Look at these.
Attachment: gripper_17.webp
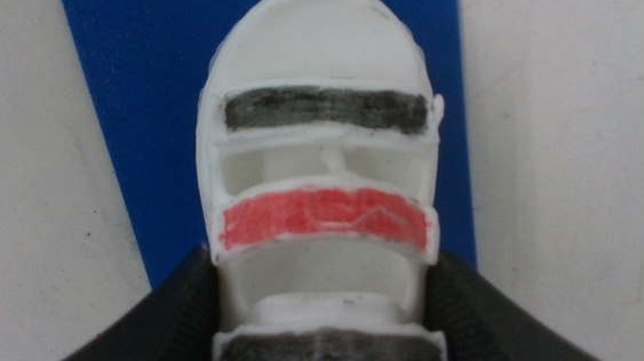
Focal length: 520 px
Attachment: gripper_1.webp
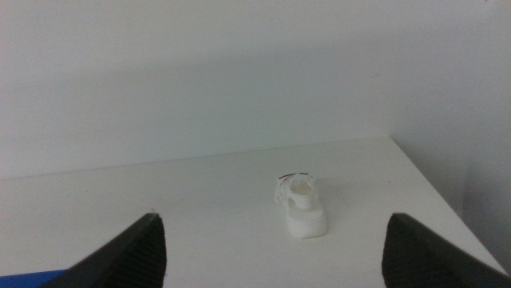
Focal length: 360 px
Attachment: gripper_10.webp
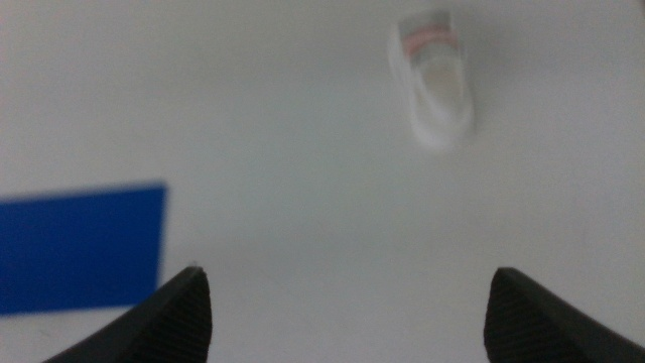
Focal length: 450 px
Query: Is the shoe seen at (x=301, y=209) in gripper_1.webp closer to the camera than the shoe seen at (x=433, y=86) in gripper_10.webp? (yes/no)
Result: No.
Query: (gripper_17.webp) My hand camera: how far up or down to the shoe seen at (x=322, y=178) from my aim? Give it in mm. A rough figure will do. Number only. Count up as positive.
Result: 36
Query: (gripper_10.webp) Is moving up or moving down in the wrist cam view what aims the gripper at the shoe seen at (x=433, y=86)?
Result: up
